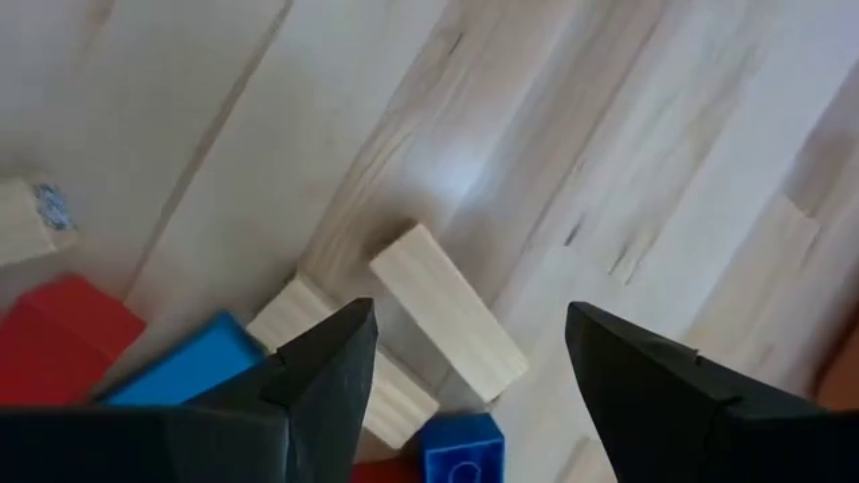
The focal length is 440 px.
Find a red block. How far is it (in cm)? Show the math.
Position in the image: (61, 329)
Edges: (10, 310), (96, 383)
Size in pixels = sqrt((96 - 10)^2 + (383 - 310)^2) = 113 px
Physical size ≈ 3.1 cm
Distance = focal length * physical size / size in pixels = 440 * 3.1 / 113 = 12.1 cm
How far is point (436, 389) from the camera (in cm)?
18.3
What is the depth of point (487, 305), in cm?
18.3
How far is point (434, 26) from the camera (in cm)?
15.9
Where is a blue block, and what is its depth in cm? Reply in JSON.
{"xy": [195, 365], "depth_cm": 14.5}
